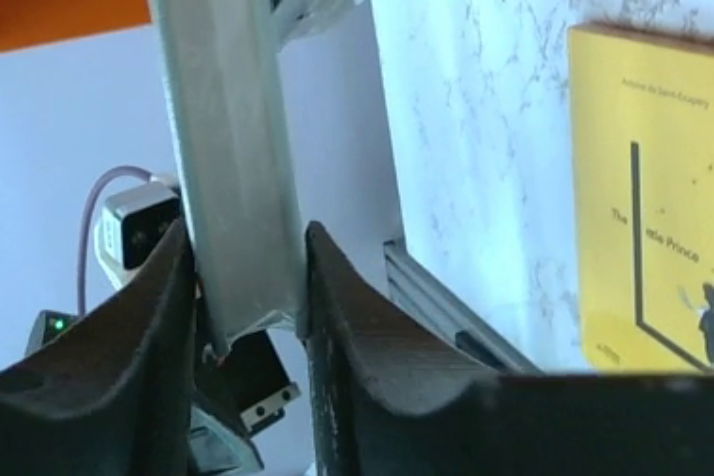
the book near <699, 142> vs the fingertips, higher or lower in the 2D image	higher
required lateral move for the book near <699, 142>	right
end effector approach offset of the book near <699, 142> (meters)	0.128
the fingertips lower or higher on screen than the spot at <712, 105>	lower
